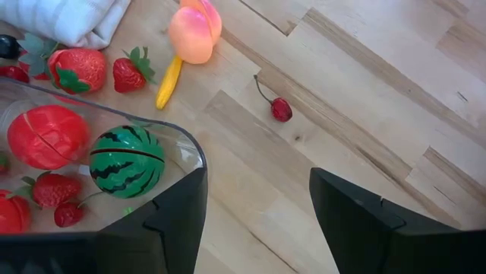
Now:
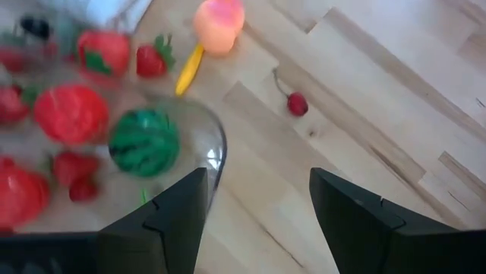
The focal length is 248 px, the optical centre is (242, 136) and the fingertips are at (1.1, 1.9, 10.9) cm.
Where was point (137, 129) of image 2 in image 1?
[117, 150]
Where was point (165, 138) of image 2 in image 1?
[148, 157]
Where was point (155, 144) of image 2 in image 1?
[138, 164]
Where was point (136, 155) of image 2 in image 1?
[119, 176]
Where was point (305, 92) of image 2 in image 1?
[289, 97]
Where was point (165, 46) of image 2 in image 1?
[142, 59]
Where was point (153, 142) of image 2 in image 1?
[135, 162]
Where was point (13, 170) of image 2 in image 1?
out of view
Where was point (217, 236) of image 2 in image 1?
[207, 246]
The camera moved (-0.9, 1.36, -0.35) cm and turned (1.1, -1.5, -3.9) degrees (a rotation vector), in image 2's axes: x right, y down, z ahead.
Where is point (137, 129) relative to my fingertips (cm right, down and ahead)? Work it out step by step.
In image 1: (117, 150)
Lens distortion: small
Corrected for the turn = (117, 150) rotated by (-1.1, 1.5, 3.9) degrees = (124, 146)
Parallax in y = 146 - 129 = 17 px
Pixels from centre = 146 - 136 = 10 px
Depth = (focal length * move down - pixels from centre * move ahead) / parallax = (248 * 1.36 - 10 * (-0.35)) / 17 = (337.28 - (-3.5)) / 17 = 340.78 / 17 = 20.0 cm
Right of the camera = (x - centre x) * depth / focal length = (137 - 242) * 20.0 / 248 = -8.5 cm
Down from the camera = (y - centre y) * depth / focal length = (129 - 136) * 20.0 / 248 = -0.6 cm
Offset = (right, down, depth) - fingertips = (-8.5, -0.6, 20.0) - (1.1, 1.9, 10.9) = (-9.6, -2.5, 9.1) cm
Would closing now pinch that exact spot? no
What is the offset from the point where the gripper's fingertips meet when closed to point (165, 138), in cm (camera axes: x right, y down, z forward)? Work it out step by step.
In image 1: (148, 157)
Lens distortion: small
Corrected for the turn = (148, 157) rotated by (-1.1, 1.5, 3.9) degrees = (154, 155)
Parallax in y = 155 - 138 = 17 px
Pixels from centre = 155 - 136 = 19 px
Depth = (focal length * move down - pixels from centre * move ahead) / parallax = (248 * 1.36 - 19 * (-0.35)) / 17 = (337.28 - (-6.65)) / 17 = 343.93 / 17 = 20.2 cm
Right of the camera = (x - centre x) * depth / focal length = (165 - 242) * 20.2 / 248 = -6.3 cm
Down from the camera = (y - centre y) * depth / focal length = (138 - 136) * 20.2 / 248 = 0.2 cm
Offset = (right, down, depth) - fingertips = (-6.3, 0.2, 20.2) - (1.1, 1.9, 10.9) = (-7.4, -1.7, 9.3) cm
Would closing now pinch that exact spot? no
